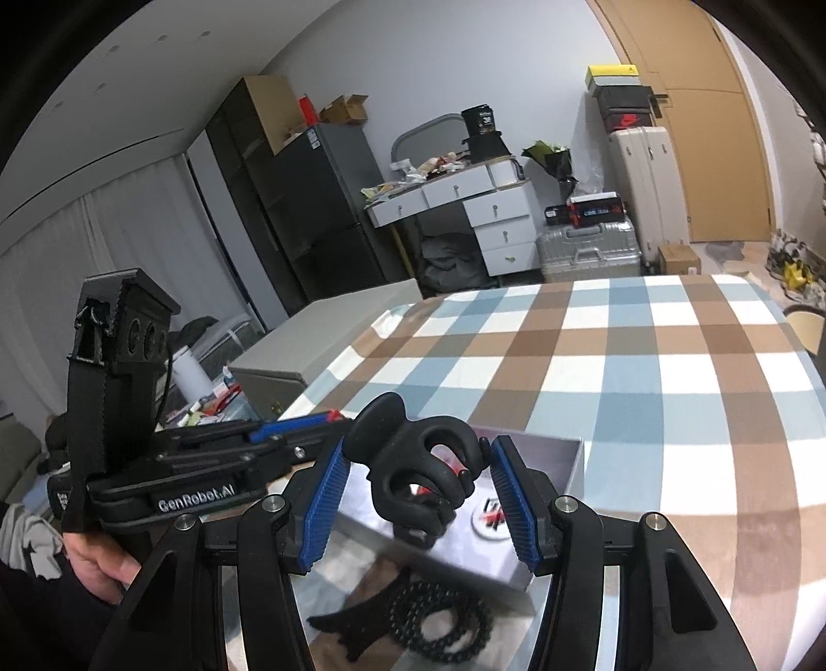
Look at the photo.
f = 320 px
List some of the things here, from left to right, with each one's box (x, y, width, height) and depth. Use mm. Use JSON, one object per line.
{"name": "cardboard box", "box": [319, 94, 49, 30], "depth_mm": 1728}
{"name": "white open box", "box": [336, 427, 248, 188], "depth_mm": 174}
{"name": "silver suitcase", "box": [537, 218, 105, 65], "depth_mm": 1135}
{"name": "white suitcase", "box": [609, 127, 81, 136], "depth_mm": 960}
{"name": "cardboard box", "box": [659, 245, 42, 30], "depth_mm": 957}

